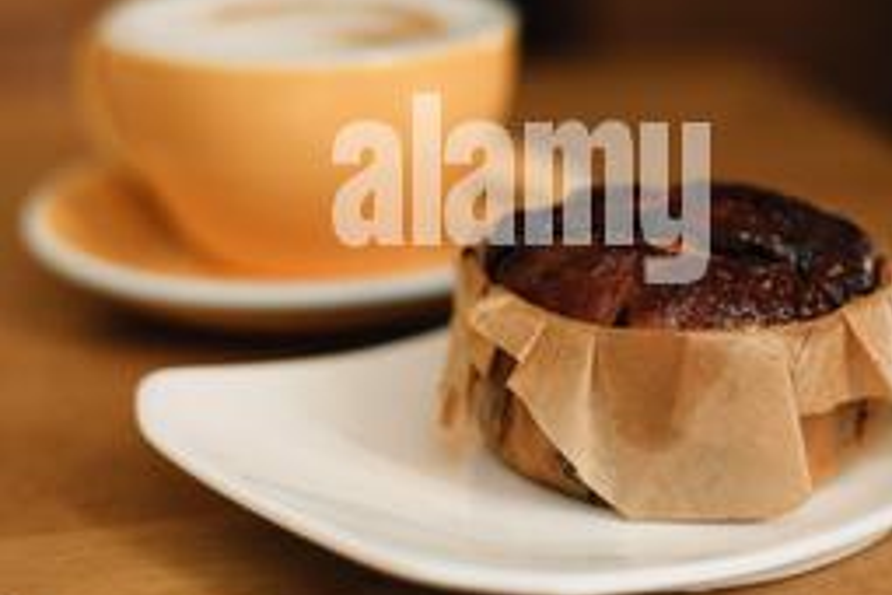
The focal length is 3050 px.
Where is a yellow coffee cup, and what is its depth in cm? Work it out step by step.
Position in the image: (285, 99)
Endpoints: (96, 141), (515, 47)
Apparent size = √((515 − 96)² + (141 − 47)²) = 429 px
Actual size ≈ 10.6 cm
Distance = focal length × actual size ÷ apparent size = 3050 × 10.6 ÷ 429 = 75.4 cm
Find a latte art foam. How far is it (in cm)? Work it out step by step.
Position in the image: (299, 15)
Endpoints: (103, 26), (508, 8)
Apparent size = √((508 − 103)² + (26 − 8)²) = 405 px
Actual size ≈ 10.6 cm
Distance = focal length × actual size ÷ apparent size = 3050 × 10.6 ÷ 405 = 79.8 cm
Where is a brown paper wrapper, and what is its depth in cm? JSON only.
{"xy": [676, 400], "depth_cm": 60.7}
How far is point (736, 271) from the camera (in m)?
0.625
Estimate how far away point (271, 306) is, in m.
0.723
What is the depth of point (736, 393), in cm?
60.6
